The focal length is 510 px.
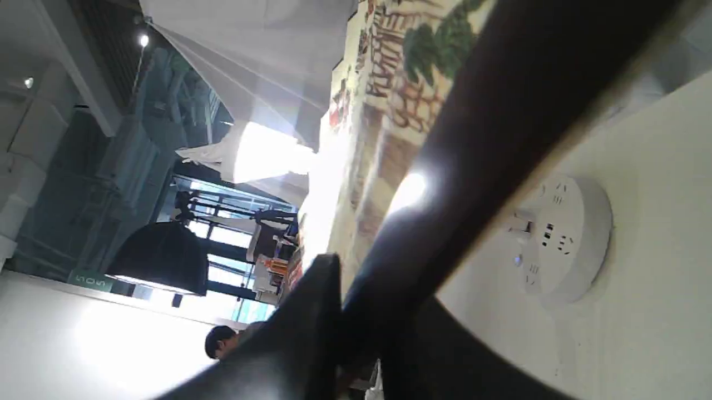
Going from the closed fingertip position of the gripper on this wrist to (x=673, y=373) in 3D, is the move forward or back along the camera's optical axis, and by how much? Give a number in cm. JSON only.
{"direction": "forward", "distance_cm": 26.1}

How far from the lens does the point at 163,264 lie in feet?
12.276

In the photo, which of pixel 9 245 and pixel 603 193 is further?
pixel 9 245

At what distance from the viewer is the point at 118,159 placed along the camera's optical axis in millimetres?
5156

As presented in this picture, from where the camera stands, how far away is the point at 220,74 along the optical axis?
2190mm

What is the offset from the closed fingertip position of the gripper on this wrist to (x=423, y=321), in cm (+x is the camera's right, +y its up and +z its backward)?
(1.1, 0.4, 3.7)

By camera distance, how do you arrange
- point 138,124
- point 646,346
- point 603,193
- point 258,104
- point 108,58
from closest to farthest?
point 646,346, point 603,193, point 258,104, point 108,58, point 138,124

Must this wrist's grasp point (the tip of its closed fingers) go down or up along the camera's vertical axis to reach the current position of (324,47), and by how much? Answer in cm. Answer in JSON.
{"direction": "up", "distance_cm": 47.1}

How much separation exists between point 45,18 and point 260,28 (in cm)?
231.1

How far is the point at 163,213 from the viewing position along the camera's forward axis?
5190mm

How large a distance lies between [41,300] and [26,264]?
1.828 ft

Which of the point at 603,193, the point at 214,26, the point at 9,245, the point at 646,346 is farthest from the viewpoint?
the point at 9,245

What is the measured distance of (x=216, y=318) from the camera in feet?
13.536

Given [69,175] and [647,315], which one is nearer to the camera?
[647,315]

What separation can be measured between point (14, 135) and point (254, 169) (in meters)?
4.341

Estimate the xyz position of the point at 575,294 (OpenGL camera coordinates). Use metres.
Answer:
(0.218, -0.125, -0.508)

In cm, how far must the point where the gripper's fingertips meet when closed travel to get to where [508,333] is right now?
56.1

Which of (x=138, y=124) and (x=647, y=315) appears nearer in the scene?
(x=647, y=315)

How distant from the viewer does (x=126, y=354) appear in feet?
12.362

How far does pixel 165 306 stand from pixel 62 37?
2164 millimetres

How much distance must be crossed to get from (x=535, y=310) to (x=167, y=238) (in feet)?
12.372

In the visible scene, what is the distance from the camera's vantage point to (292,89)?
2143 mm

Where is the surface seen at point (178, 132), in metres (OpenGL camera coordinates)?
(-2.074, 0.436, -5.770)

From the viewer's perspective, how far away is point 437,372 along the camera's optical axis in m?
0.068

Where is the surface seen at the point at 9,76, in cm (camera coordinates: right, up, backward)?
(-262.7, 70.4, -379.3)

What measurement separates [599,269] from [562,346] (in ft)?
0.301

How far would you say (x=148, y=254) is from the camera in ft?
12.412
